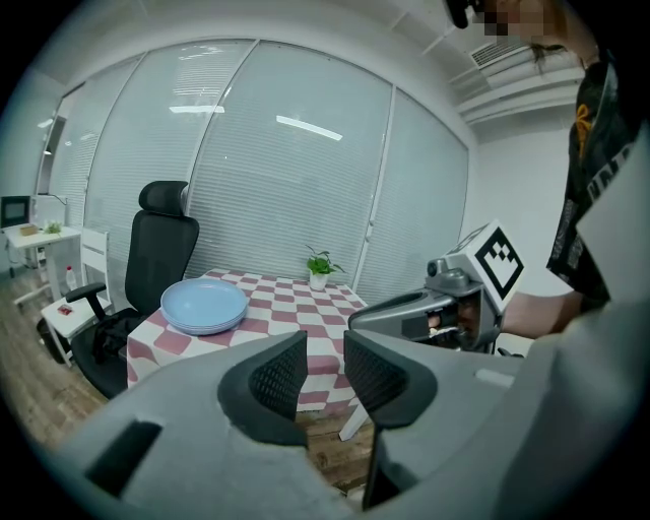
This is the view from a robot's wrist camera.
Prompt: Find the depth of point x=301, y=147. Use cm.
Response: It's roughly 76.9cm from the lens.

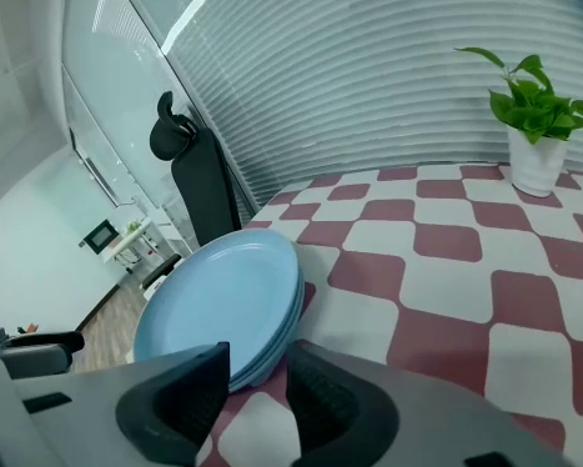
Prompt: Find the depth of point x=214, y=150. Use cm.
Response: It's roughly 43.1cm from the lens.

